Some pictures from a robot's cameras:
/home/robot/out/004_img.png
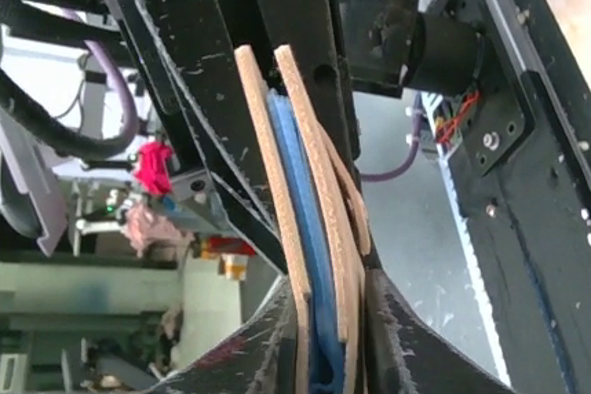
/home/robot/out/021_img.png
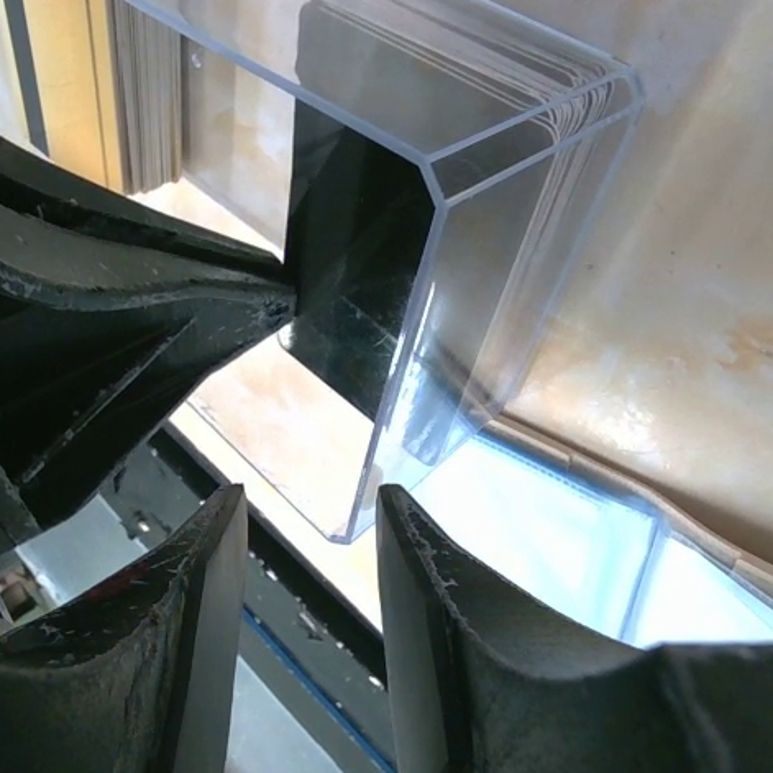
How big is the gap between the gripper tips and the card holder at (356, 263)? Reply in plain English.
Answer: roughly 2.0 in
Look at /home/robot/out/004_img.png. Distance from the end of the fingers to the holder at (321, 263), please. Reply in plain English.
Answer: The holder at (321, 263) is 1.3 in away.
